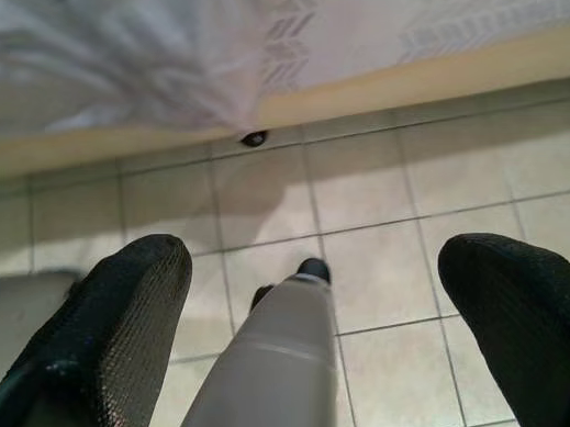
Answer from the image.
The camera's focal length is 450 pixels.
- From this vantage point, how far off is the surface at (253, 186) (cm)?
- 82.8 centimeters
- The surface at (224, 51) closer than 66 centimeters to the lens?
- yes
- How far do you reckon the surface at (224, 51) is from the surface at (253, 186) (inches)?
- 15.9 inches
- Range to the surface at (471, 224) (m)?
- 0.806 meters
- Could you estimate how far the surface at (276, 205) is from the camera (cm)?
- 81.9 centimeters
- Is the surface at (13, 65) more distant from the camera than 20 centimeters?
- yes
